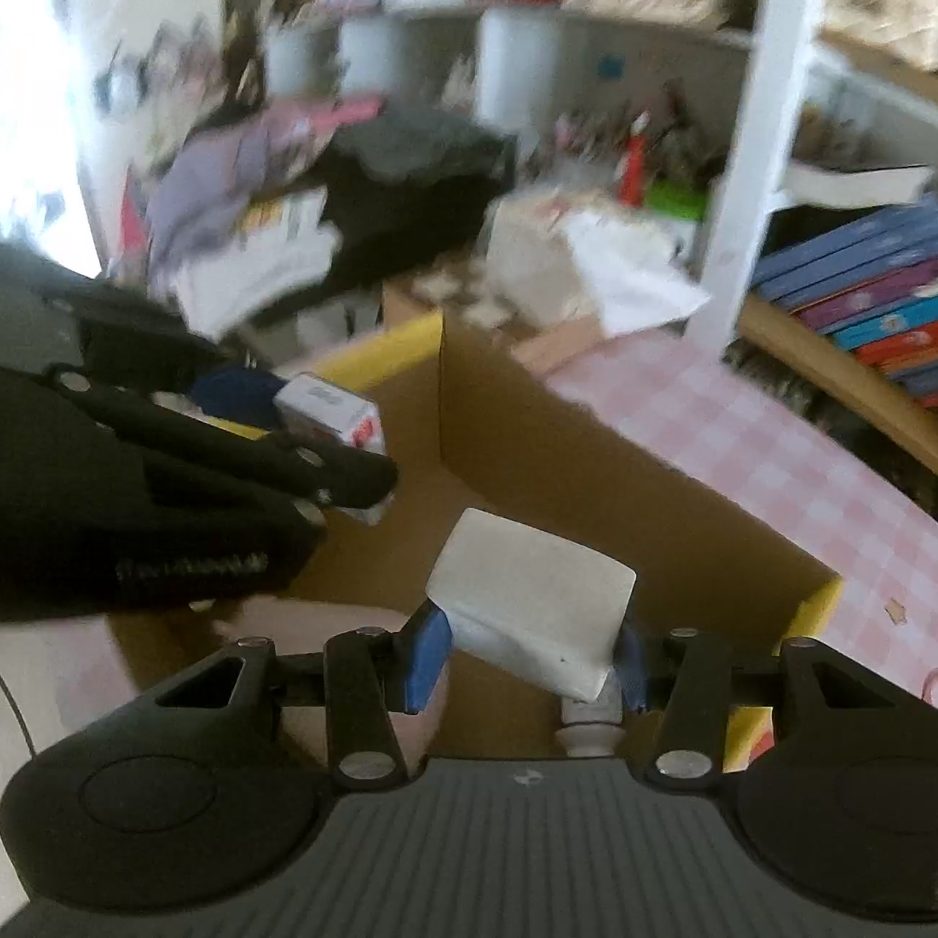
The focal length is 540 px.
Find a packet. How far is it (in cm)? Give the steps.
Position in the image: (537, 598)
Edges: (434, 566), (615, 639)
Size in pixels = sqrt((615 - 434)^2 + (639 - 566)^2) = 195 px
Physical size: about 4.7 cm
Depth = focal length * physical size / size in pixels = 540 * 4.7 / 195 = 13.0 cm
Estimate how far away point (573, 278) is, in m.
0.35
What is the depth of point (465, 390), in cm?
29.5
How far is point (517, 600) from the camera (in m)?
0.12
